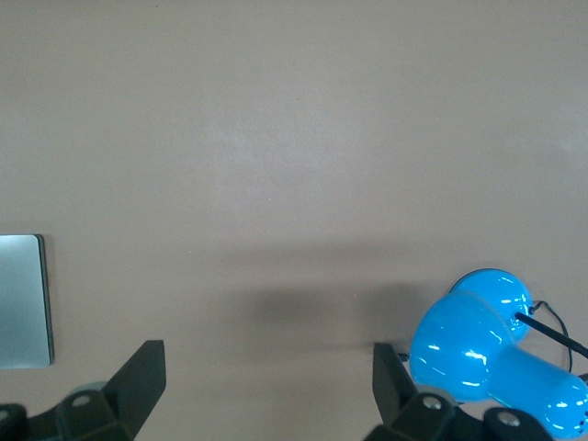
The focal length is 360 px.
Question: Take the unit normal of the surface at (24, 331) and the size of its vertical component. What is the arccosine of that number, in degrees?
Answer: 0

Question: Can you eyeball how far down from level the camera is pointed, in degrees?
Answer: 85

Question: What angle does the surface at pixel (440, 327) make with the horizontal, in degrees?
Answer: 40

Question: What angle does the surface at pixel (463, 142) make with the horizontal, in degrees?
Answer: 0

